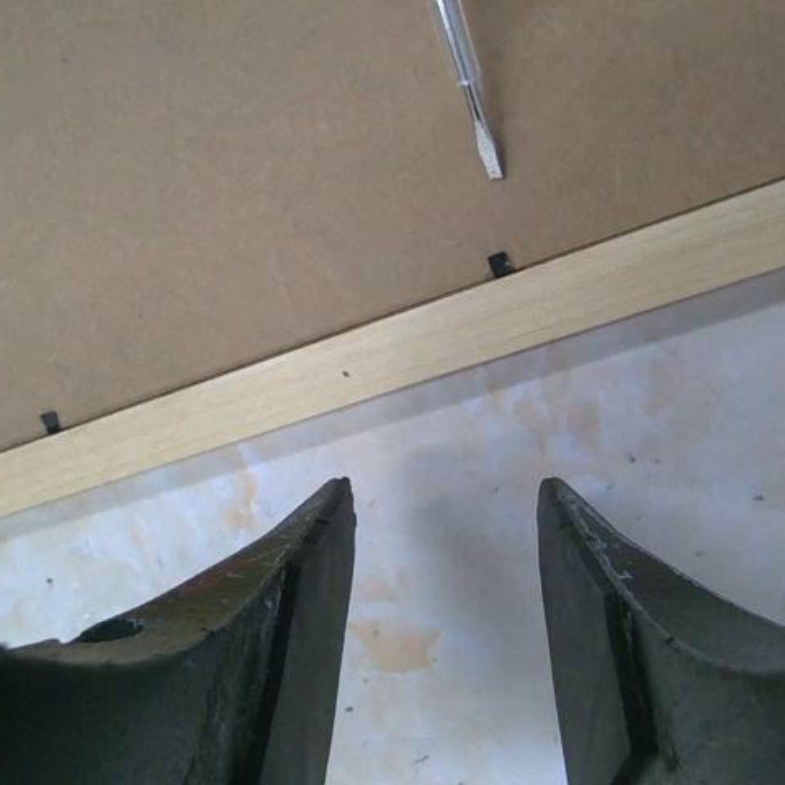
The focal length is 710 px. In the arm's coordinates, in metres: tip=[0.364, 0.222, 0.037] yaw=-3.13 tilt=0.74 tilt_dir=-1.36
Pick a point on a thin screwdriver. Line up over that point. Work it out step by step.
Thin screwdriver: at (476, 105)
Going straight down, the gripper lands at: (462, 472)
Error right in the image ≈ 0.005 m
Error up in the image ≈ 0.081 m
Image right, in the arm's axes = (cos(yaw), sin(yaw)) = (cos(-3.13), sin(-3.13)) = (-1.000, -0.012)
Image up, in the arm's axes = (-sin(yaw), cos(yaw)) = (0.012, -1.000)
Move = error right · image right + error up · image up = 0.005 · (-1.000, -0.012) + 0.081 · (0.012, -1.000) = (-0.004, -0.081) m
Target = tip + move = (0.364, 0.222) + (-0.004, -0.081) = (0.360, 0.141) m
Length of the move = √((-0.004)² + (-0.081)²) = 0.081 m
Lined up before the move (within 0.02 m)? 0.081 ≥ 0.02, so no
